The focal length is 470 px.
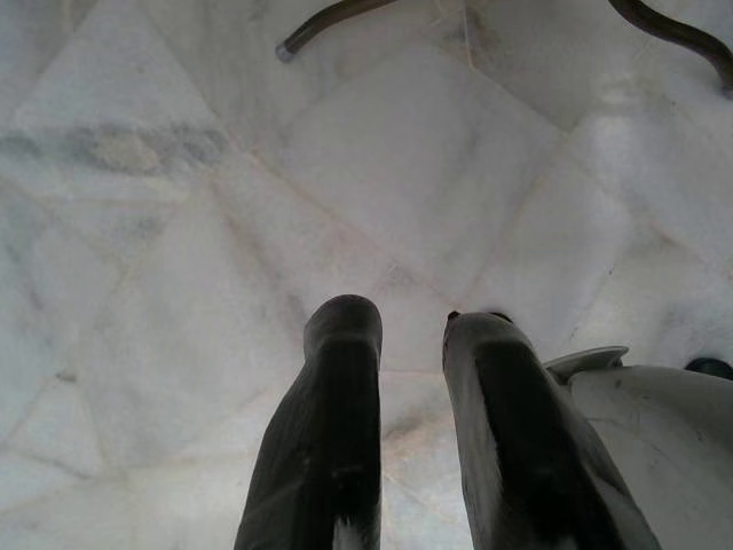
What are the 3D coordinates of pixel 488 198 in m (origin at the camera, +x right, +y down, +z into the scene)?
(0.158, -0.105, 0.627)

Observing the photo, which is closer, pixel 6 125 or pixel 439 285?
pixel 439 285

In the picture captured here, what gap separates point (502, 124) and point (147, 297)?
21.95 inches

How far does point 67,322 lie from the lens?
0.678 m

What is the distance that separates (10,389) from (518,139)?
2.662ft

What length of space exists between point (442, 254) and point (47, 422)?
618mm

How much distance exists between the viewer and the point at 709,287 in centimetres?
59.5

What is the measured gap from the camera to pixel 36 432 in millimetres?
671

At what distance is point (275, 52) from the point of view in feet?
2.193

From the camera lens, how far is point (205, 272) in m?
0.663

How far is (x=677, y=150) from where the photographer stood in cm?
60.7

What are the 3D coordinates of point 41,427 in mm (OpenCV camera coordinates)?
(-480, 220, 671)

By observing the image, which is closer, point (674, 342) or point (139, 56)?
point (674, 342)

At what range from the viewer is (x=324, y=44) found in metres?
0.661

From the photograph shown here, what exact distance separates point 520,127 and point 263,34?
39.1 centimetres

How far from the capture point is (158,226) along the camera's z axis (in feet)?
2.206

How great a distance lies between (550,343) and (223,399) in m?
0.453

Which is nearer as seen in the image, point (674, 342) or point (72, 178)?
point (674, 342)

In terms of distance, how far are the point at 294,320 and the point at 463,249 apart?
0.822 ft

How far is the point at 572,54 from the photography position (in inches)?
24.66

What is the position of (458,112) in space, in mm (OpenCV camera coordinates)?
(120, -225, 638)
